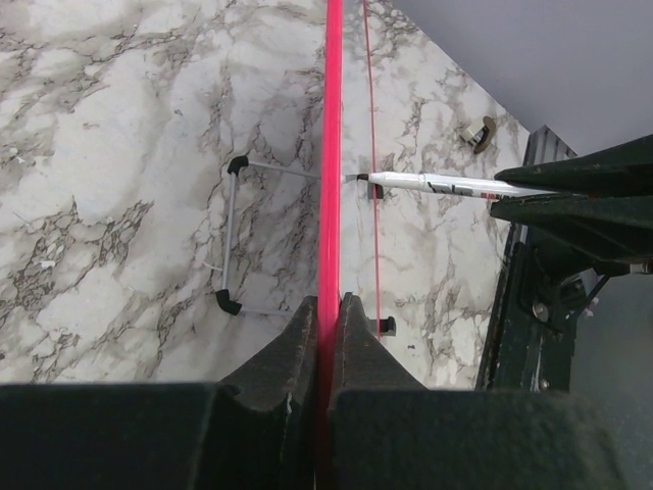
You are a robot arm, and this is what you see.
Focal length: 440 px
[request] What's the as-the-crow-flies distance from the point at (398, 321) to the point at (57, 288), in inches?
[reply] approximately 12.0 in
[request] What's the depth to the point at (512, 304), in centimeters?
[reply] approximately 55.0 cm
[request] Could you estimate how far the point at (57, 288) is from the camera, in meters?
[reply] approximately 0.326 m
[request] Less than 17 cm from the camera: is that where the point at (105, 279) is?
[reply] nope
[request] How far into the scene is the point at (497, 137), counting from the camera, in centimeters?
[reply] approximately 71.1 cm
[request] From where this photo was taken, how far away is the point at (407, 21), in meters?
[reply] approximately 0.717 m
